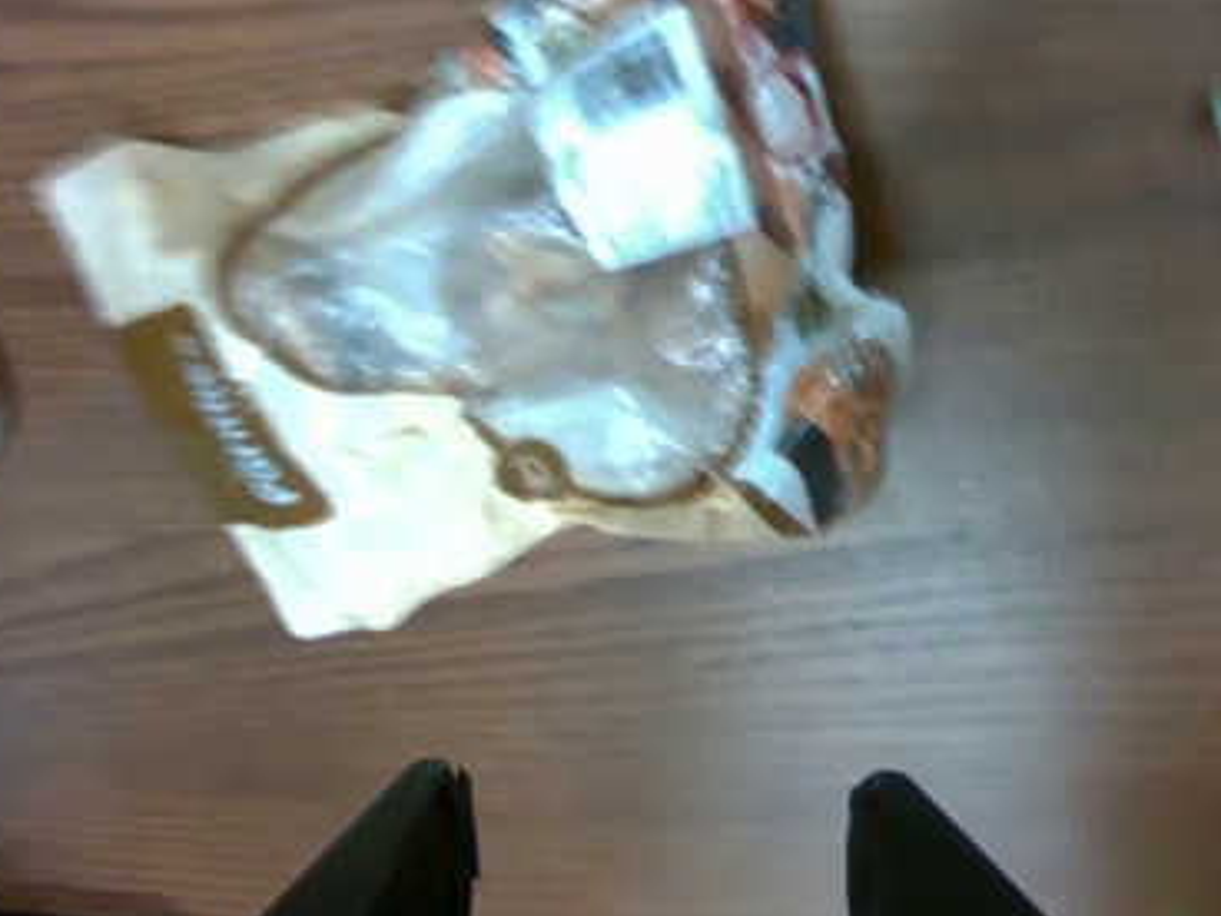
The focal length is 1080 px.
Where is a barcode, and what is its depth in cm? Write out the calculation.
Position in the image: (632, 81)
Opposite edges: (578, 97), (674, 60)
Size in the image = sqrt((674 - 578)^2 + (97 - 60)^2) = 103 px
Actual size: about 2.3 cm
Distance = focal length * actual size / size in the image = 1080 * 2.3 / 103 = 24.1 cm
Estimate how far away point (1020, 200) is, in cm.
24.6
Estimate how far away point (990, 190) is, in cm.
24.6
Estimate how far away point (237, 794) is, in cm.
41.5
